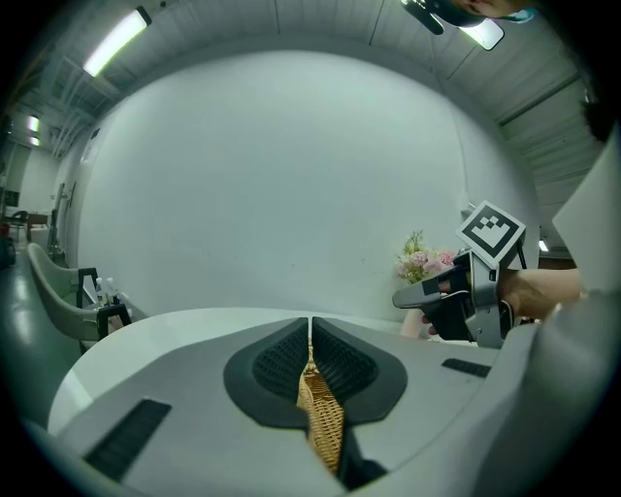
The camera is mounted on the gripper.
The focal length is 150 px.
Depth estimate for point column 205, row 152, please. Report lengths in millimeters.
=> 510
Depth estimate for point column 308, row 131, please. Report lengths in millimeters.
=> 518
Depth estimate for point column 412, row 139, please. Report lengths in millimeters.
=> 532
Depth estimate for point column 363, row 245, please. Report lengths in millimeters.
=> 530
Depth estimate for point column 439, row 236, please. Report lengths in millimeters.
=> 540
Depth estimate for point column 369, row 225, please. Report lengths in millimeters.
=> 530
